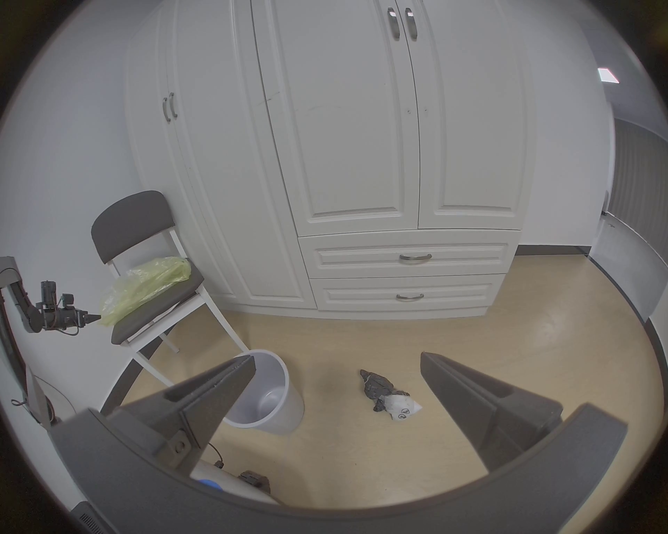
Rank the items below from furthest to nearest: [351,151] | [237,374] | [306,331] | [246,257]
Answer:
[306,331] > [246,257] > [351,151] > [237,374]

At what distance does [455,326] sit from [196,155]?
1.252m

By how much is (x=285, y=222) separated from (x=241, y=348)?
565 mm

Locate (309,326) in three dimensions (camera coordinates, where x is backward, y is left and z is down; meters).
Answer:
(-0.839, 0.113, 0.283)

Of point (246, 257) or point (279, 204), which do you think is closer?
point (279, 204)

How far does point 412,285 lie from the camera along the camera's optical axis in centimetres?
65.1

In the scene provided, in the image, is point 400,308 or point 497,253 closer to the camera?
point 497,253

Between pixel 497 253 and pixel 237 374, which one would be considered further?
pixel 497 253

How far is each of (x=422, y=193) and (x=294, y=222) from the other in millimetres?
408

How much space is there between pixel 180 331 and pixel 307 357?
874 millimetres

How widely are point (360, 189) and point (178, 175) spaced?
0.715m

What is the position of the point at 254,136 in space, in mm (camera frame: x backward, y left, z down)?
(-436, 234, -389)

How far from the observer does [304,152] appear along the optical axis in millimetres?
450

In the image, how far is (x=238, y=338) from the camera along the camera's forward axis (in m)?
0.670

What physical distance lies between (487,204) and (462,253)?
0.182 m

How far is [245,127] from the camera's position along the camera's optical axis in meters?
0.420

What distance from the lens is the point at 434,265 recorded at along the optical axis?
0.582 meters

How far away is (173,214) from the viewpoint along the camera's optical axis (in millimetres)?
641

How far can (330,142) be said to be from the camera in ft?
1.397

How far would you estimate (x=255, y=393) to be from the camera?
53.0 centimetres

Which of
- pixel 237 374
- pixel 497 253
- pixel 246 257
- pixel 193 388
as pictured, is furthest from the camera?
pixel 246 257

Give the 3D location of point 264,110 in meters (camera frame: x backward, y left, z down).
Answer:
(-0.387, 0.195, -0.445)

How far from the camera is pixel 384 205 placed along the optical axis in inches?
19.88
